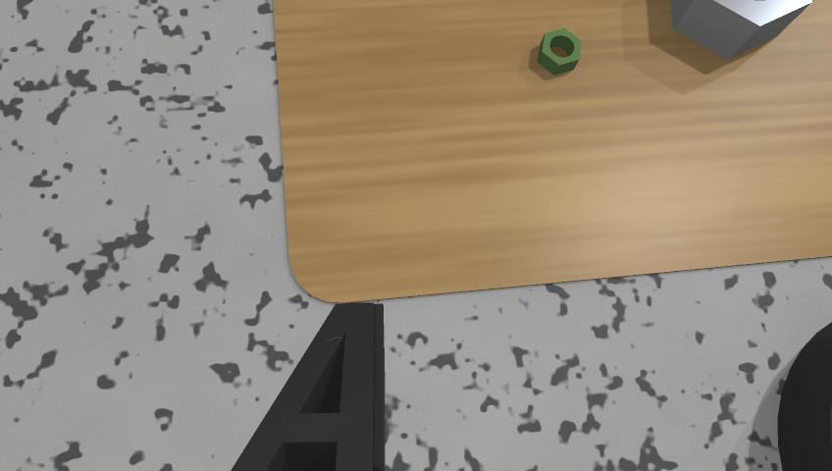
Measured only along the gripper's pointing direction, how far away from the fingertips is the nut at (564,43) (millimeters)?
156 mm
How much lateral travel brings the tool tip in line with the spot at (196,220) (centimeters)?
10.9 cm to the left
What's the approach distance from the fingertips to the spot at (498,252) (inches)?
3.7 in
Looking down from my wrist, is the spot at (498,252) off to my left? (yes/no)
yes
